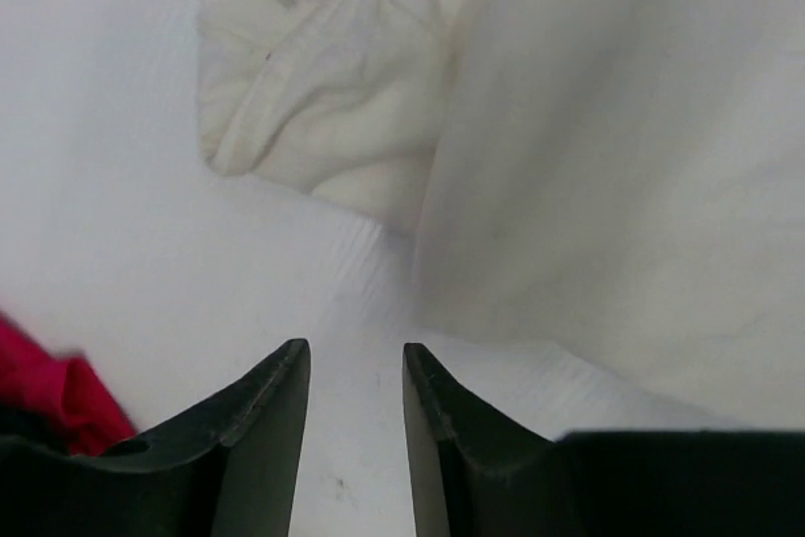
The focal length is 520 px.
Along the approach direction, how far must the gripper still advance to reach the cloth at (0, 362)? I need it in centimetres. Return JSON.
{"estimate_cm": 5.0}
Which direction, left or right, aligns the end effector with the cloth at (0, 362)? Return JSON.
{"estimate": "left"}
